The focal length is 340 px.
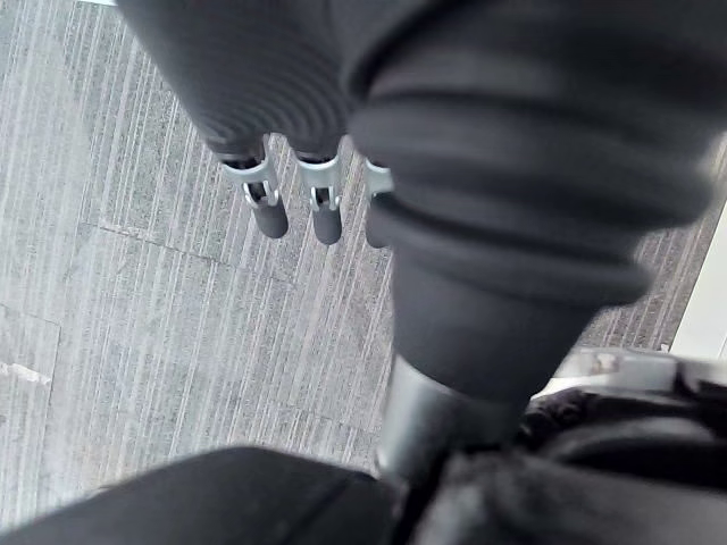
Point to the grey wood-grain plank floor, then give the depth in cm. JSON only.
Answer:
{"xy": [138, 285], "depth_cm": 56.1}

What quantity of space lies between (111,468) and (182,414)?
18.2 cm

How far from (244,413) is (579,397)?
58.3 cm

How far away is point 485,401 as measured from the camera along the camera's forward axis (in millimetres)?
61

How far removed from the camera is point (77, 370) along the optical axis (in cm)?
59.1

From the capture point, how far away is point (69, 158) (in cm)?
54.7

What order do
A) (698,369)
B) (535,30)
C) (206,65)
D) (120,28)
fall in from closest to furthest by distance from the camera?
(535,30), (206,65), (698,369), (120,28)

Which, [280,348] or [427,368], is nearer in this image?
[427,368]

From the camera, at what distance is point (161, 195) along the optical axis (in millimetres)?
541

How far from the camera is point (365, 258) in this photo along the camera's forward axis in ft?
1.731

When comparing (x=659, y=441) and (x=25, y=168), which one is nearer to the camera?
(x=659, y=441)

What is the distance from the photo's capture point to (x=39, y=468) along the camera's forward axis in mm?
624

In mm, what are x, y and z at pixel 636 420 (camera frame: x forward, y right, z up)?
(64, 48, -26)

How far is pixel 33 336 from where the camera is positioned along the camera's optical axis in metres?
0.595

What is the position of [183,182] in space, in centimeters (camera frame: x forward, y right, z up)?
(53.6, -30.4, 15.6)

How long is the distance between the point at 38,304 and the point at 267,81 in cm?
76.0

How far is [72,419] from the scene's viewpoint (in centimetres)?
60.5

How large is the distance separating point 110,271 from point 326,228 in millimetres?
546
